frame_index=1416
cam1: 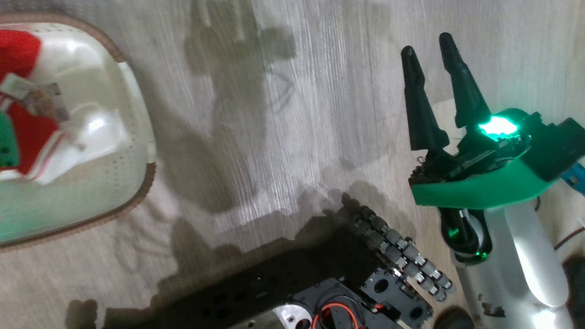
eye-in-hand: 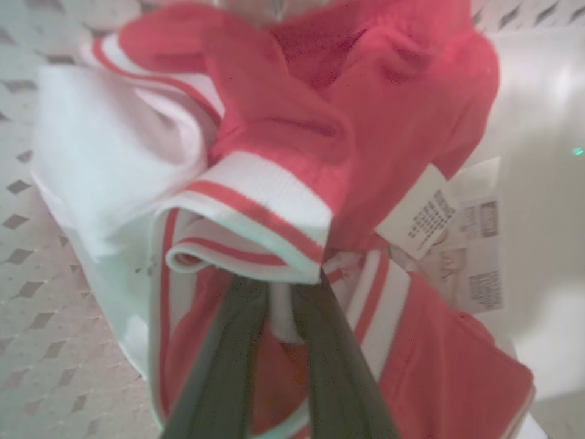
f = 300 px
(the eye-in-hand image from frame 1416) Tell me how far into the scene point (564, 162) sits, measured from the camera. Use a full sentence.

The distance between the lens and point (564, 162) is 130 millimeters.

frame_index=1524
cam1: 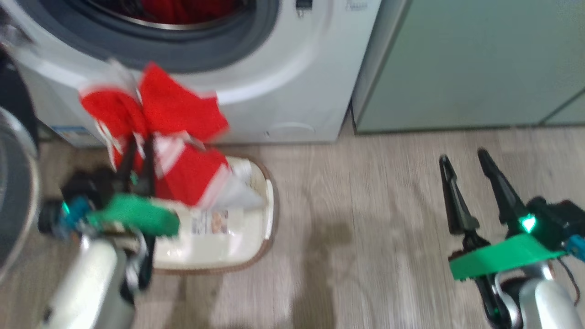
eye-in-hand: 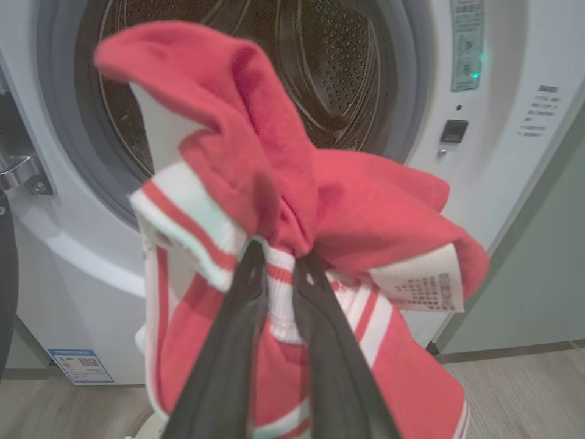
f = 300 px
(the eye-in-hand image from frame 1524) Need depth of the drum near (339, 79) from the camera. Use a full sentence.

The camera is separated from the drum near (339, 79) by 257 millimeters.

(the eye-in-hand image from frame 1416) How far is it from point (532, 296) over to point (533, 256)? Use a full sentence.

The vector from point (532, 296) to point (533, 256) has a length of 22 millimeters.

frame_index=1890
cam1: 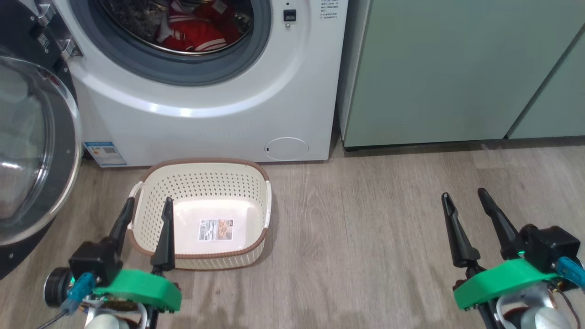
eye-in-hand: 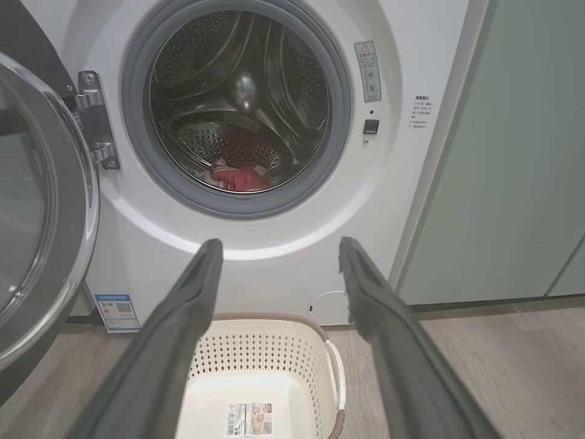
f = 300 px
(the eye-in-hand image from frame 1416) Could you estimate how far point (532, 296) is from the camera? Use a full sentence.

From the lens, point (532, 296) is about 148 millimeters away.

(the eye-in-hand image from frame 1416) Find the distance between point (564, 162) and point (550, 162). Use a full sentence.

Point (564, 162) and point (550, 162) are 6 millimeters apart.

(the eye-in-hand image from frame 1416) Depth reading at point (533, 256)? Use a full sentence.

Point (533, 256) has a depth from the camera of 142 millimeters.

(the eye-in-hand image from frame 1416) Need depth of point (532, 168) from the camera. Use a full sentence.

The depth of point (532, 168) is 134 millimeters.

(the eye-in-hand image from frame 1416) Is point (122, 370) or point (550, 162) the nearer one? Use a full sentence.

Looking at point (122, 370) and point (550, 162), what sits nearer the lens is point (550, 162).

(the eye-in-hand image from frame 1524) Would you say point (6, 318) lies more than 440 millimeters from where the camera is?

Nope

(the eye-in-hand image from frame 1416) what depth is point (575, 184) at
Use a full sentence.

Measured from the camera, point (575, 184) is 129 millimeters away.

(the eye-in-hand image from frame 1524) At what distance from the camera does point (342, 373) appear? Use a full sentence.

In camera coordinates, point (342, 373) has a depth of 61 millimeters.

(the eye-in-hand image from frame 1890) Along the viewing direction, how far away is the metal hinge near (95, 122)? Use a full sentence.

The depth at the metal hinge near (95, 122) is 403 millimeters.

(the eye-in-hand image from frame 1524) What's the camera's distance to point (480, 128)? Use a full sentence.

The depth of point (480, 128) is 279 millimeters.

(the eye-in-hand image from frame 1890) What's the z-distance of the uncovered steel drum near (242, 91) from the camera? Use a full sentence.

Relative to the camera, the uncovered steel drum near (242, 91) sits at a depth of 427 millimeters.

